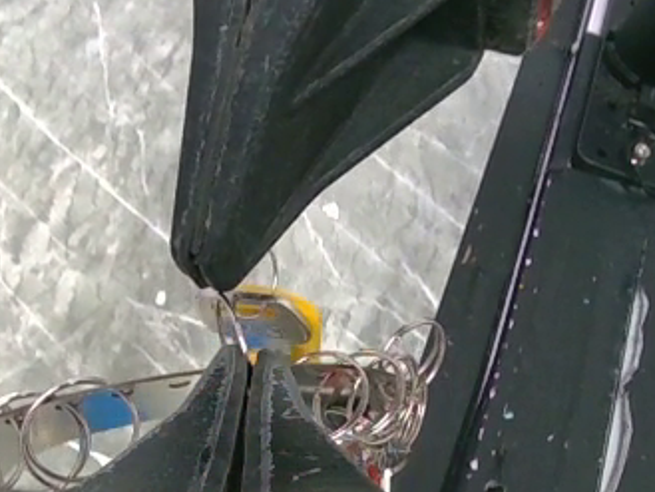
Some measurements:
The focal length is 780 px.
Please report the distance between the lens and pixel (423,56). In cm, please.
approx. 17.0 cm
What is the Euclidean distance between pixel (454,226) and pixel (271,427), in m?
approx. 0.351 m
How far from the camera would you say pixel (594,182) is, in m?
approx. 0.468 m
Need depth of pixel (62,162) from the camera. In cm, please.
approx. 42.6 cm
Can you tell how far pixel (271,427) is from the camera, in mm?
approx. 101 mm
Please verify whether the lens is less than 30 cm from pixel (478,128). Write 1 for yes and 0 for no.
0
